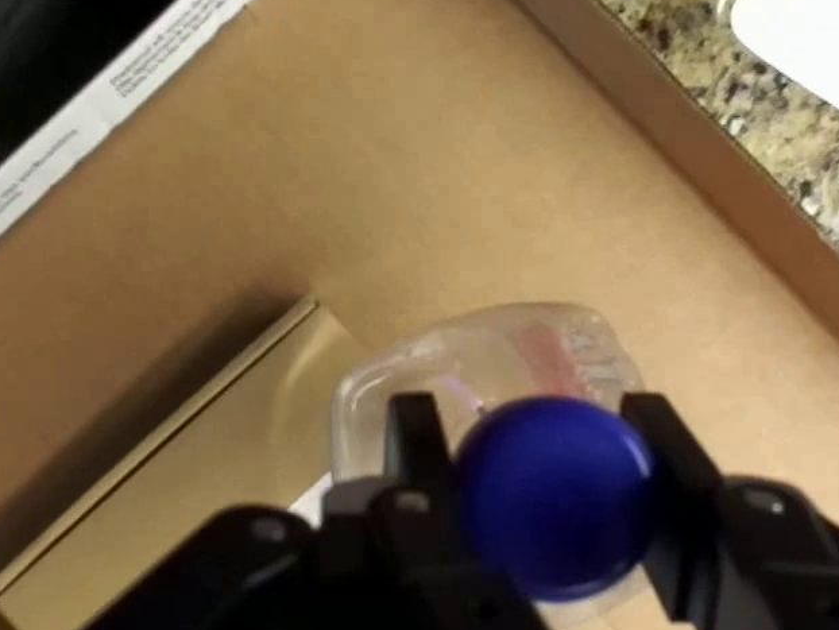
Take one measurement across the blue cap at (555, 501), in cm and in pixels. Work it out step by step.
True span ≈ 3.0 cm
Opposite edges: (555, 397), (555, 600)
Span in the image = 600 - 397 = 203 px
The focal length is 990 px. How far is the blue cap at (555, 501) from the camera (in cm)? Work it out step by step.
Depth = focal length × true span / span in the image = 990 × 3.0 / 203 = 14.6 cm
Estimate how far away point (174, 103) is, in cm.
38.7
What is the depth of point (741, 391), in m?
0.389
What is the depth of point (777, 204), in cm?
35.7
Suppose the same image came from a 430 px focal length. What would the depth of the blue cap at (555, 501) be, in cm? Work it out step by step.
Depth = focal length × true span / span in the image = 430 × 3.0 / 203 = 6.4 cm
